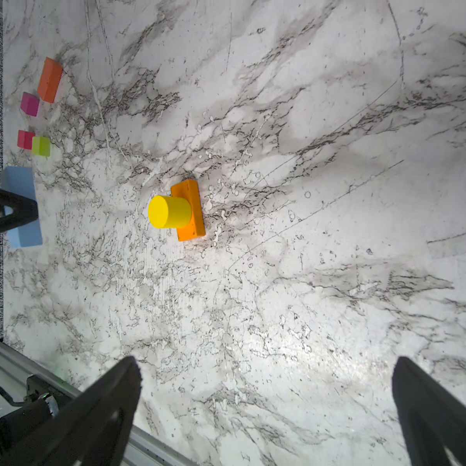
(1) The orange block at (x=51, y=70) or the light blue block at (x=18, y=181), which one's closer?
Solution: light blue block
